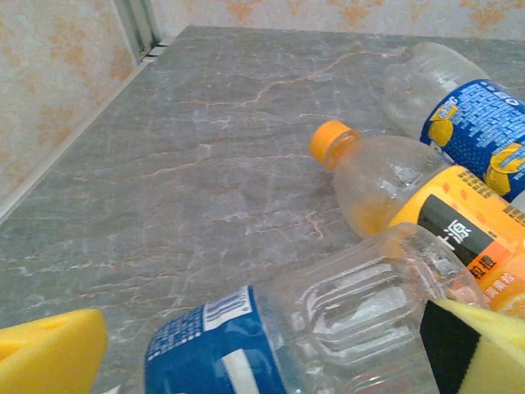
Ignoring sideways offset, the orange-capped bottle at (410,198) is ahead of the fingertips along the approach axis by 72 mm.
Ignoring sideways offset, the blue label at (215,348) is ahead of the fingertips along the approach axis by 7 mm.
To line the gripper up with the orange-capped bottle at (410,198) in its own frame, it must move 4 mm up.
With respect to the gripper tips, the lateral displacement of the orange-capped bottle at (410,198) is 71 mm to the right.
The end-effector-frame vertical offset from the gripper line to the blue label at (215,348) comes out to 22 mm down.
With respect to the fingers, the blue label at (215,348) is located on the left.
